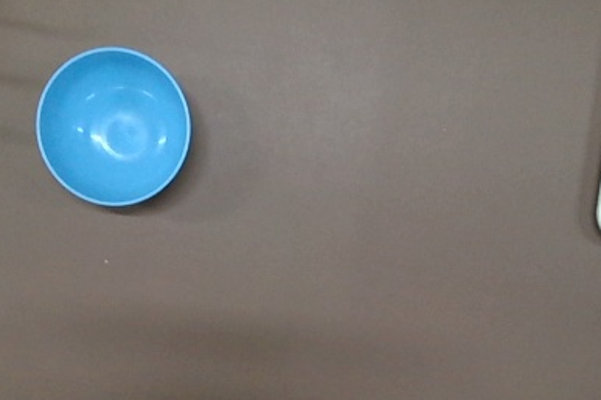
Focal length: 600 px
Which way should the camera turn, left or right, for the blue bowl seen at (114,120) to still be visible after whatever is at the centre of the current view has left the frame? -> left
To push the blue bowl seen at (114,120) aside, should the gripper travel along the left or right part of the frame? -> left
